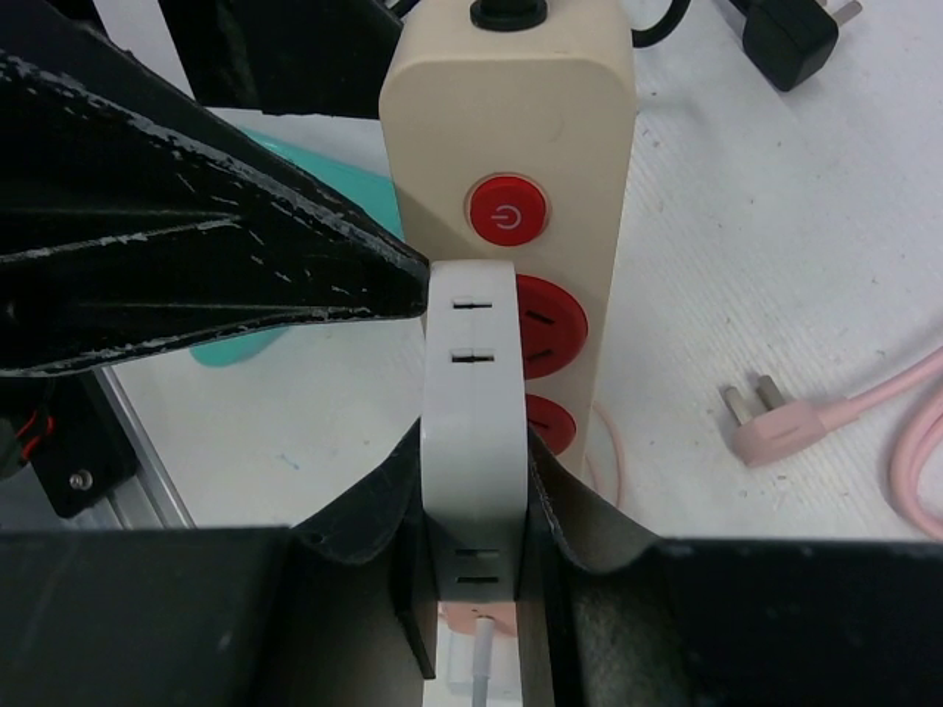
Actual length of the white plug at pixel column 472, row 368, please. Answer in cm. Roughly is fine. Best guess, 6 centimetres.
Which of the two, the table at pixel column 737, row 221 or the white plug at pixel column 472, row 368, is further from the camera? The table, it's more distant.
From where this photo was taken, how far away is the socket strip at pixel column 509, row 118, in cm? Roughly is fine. 10 centimetres.
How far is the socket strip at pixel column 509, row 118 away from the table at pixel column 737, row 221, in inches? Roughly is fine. Around 8 inches, point to point.
